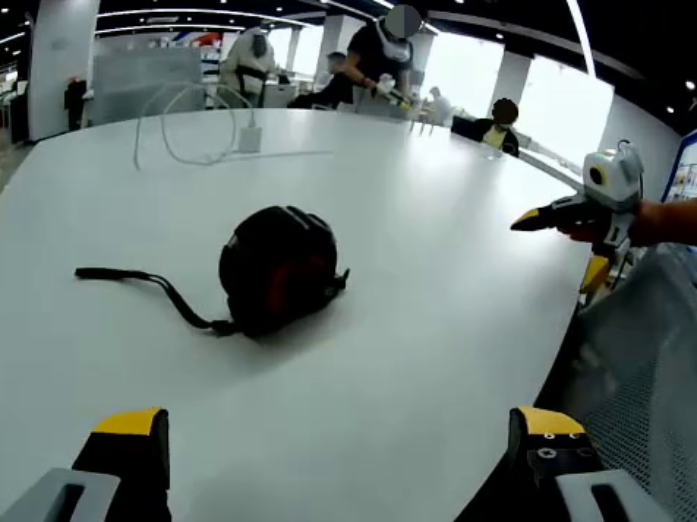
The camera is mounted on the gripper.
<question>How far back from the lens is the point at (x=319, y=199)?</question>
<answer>Around 46.0 centimeters.</answer>
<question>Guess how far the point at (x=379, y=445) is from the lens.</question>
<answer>Somewhere near 17.6 centimeters.</answer>
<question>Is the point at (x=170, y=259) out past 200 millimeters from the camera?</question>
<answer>yes</answer>
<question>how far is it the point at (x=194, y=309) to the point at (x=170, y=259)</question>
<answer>The distance is about 8.0 centimeters.</answer>
